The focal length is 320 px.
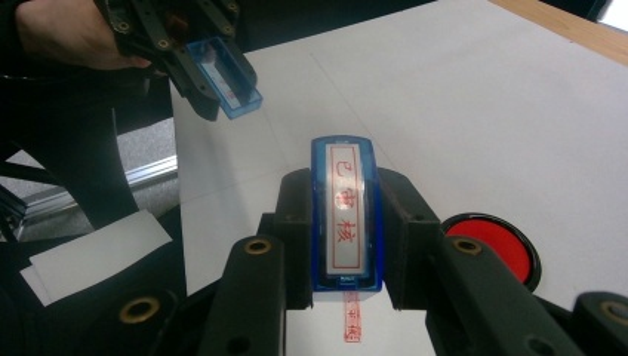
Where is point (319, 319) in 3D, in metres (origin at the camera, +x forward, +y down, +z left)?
(0.219, 0.097, -0.004)

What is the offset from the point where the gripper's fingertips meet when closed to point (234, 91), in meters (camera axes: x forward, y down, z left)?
(0.078, -0.057, 0.055)

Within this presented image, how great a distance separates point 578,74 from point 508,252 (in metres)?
0.269

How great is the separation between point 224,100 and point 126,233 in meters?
0.219

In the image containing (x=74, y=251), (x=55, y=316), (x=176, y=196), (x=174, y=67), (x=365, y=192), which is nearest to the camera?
(x=365, y=192)

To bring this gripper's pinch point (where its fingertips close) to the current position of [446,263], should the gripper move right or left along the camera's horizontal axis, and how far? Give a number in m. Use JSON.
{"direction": "right", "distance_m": 0.019}

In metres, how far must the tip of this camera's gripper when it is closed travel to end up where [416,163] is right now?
0.208

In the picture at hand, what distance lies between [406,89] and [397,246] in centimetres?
33.1

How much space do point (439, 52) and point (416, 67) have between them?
0.046m

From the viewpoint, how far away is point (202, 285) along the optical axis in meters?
0.246

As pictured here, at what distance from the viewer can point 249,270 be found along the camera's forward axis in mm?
63

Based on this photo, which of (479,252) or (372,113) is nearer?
(479,252)

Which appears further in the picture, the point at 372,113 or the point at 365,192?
the point at 372,113

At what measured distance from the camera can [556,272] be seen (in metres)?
0.220

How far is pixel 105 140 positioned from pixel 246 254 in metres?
0.394

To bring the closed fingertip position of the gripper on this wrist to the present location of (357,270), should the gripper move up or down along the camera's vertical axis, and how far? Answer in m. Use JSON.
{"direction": "down", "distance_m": 0.019}

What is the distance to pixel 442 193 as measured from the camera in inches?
10.82

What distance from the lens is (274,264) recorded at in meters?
0.065

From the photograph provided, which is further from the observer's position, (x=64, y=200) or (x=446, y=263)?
(x=64, y=200)

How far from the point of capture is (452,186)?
0.279m

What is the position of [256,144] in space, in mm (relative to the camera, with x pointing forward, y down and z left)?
(345, -35, 60)

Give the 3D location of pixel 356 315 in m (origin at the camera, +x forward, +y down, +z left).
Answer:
(0.218, 0.093, -0.029)

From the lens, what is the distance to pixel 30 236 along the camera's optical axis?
4.167 ft

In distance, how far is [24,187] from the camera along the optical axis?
1.423 m

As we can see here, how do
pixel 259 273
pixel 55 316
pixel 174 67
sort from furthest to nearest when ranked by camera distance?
1. pixel 55 316
2. pixel 174 67
3. pixel 259 273

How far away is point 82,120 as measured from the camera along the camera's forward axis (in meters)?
0.348

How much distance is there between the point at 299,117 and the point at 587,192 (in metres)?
0.272
